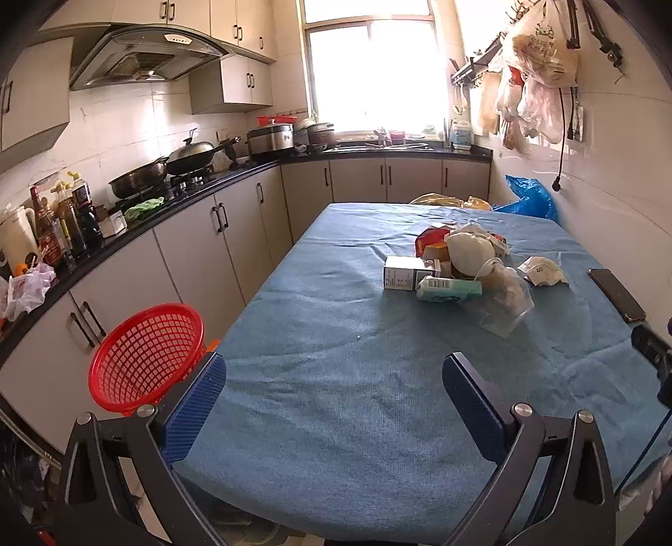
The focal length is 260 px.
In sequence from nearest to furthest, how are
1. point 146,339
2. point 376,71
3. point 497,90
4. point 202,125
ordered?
point 146,339
point 497,90
point 202,125
point 376,71

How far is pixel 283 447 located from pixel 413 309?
0.727 ft

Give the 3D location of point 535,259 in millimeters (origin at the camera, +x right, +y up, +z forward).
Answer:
(312, 30, 309)

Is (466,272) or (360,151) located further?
(360,151)

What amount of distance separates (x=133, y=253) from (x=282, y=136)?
1321mm

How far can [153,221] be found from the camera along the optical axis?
2.374 feet

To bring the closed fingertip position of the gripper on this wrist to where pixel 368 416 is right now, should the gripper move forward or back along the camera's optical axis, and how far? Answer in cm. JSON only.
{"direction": "forward", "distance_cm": 6.5}

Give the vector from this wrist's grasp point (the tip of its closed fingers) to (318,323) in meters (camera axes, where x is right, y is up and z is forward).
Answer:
(-0.018, -0.018, 0.174)

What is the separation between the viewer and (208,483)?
0.140m

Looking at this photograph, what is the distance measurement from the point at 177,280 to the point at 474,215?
103.3 cm

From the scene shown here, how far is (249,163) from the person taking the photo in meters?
1.562

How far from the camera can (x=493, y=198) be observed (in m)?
1.357

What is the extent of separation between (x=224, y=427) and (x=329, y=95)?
2369 mm

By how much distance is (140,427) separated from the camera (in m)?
0.052

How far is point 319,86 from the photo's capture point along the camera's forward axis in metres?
1.793

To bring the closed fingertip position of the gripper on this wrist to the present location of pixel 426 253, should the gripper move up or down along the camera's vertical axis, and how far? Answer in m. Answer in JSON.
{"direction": "up", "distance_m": 0.072}

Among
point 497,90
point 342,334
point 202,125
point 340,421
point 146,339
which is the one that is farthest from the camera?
point 202,125

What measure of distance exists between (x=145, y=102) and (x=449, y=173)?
6.395 ft

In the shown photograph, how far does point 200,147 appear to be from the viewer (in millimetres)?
1130

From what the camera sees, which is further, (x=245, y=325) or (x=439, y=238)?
(x=439, y=238)

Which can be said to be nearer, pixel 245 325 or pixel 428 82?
pixel 245 325

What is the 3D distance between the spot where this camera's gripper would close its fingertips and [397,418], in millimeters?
116

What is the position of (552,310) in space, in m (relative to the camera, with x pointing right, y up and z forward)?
(0.314, -0.046, 0.271)

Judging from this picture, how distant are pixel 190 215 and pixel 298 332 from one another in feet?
2.911

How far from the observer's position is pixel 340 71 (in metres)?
1.687

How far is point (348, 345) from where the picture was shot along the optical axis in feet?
0.887

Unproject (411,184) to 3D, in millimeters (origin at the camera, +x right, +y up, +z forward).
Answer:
(500, 611, 1538)
